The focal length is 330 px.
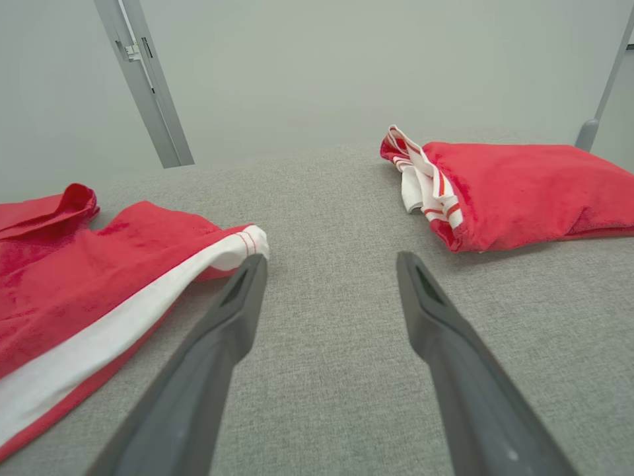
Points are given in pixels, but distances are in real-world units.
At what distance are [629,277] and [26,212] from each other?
468 mm

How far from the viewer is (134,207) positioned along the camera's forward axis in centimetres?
27.1

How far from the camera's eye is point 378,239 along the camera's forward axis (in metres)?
0.255

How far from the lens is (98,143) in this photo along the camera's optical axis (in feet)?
2.287

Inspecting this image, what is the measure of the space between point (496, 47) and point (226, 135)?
591mm

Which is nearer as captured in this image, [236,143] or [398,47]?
[398,47]

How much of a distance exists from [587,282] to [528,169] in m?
0.106

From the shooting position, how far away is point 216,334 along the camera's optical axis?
0.077 meters

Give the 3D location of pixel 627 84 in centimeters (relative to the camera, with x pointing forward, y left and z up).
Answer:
(209.0, -209.3, 103.4)

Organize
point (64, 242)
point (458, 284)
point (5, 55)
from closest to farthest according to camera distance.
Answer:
point (458, 284) → point (64, 242) → point (5, 55)

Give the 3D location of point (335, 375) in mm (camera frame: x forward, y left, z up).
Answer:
(176, -10, -75)

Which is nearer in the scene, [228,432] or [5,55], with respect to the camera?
[228,432]

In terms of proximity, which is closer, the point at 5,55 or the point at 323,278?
the point at 323,278

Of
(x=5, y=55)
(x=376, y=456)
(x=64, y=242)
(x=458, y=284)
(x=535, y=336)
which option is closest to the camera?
(x=376, y=456)

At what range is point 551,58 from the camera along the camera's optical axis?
66.6cm

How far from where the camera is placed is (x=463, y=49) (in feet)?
2.110

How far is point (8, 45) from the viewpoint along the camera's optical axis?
0.571m

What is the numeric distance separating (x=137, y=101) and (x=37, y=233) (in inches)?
19.57

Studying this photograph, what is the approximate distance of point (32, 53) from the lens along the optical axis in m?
0.585

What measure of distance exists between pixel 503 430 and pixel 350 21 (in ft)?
2.297

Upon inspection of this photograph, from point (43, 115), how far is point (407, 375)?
84.5 centimetres

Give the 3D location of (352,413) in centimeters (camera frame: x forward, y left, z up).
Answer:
(16.2, -1.8, -8.8)

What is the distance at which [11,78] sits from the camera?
23.82 inches
